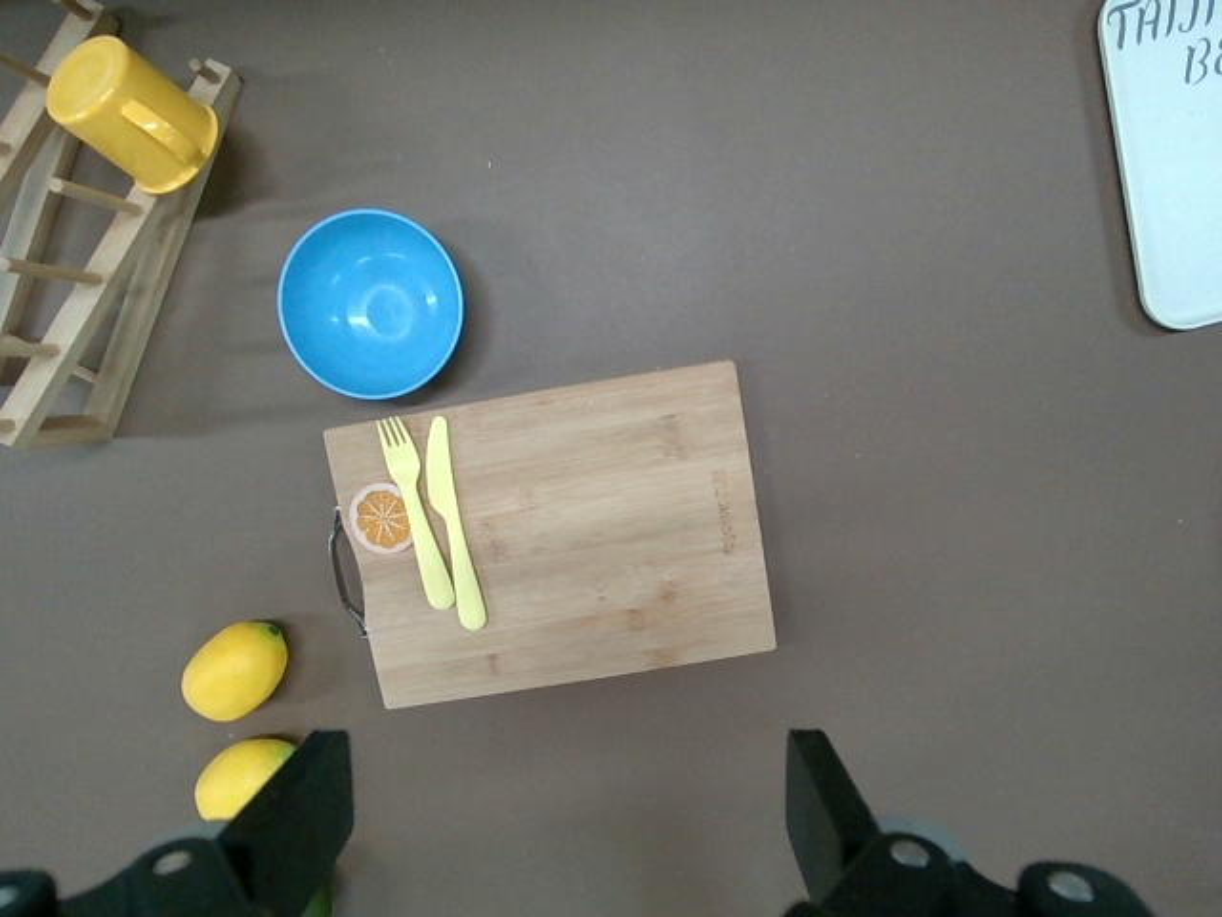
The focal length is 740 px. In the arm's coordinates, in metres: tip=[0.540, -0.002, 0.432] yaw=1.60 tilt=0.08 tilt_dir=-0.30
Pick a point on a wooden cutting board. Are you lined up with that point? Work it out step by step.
Wooden cutting board: pixel (608, 491)
Where the gripper would land: (617, 458)
Offset right in the picture: about -0.008 m
Offset up in the picture: about -0.027 m
Picture right, in the arm's axes = (cos(yaw), sin(yaw)) = (cos(1.60), sin(1.60)) = (-0.029, 1.000)
Picture up, in the arm's axes = (-sin(yaw), cos(yaw)) = (-1.000, -0.029)
Move = offset right * picture right + offset up * picture up = -0.008 * (-0.029, 1.000) + (-0.027) * (-1.000, -0.029) = (0.027, -0.007) m
New position = tip + move = (0.540, -0.002) + (0.027, -0.007) = (0.567, -0.009) m
Length of the move = sqrt(0.027^2 + (-0.007)^2) = 0.028 m
Lined up (within 0.02 m)? 0.028 >= 0.02, so no
